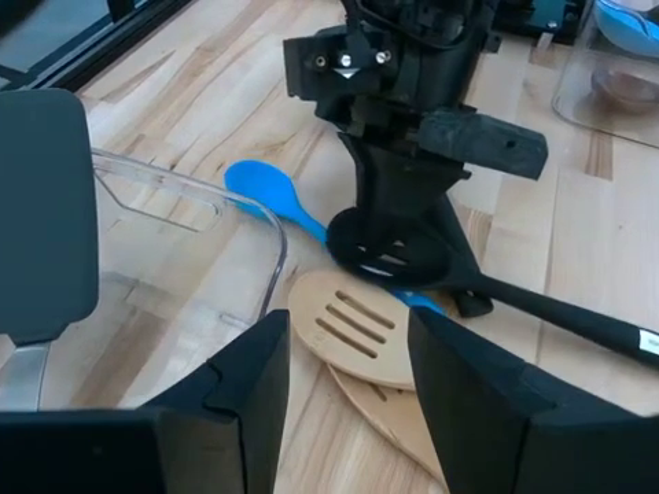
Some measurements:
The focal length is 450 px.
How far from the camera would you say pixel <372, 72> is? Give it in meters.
about 0.221 meters

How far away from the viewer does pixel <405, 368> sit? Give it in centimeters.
about 25.5 centimeters

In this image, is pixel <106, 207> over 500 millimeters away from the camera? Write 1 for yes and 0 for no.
0

